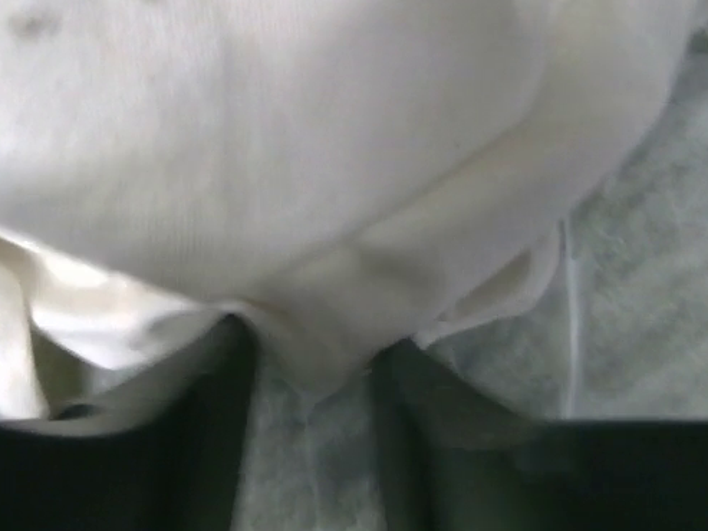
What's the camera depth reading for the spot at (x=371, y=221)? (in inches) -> 4.3 in
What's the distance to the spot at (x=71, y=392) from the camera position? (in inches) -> 5.8 in
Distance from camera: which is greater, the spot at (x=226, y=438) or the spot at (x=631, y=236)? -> the spot at (x=631, y=236)
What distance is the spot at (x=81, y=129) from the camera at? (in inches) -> 4.2 in
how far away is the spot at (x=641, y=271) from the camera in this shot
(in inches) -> 6.7 in
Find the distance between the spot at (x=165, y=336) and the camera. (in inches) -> 5.0 in
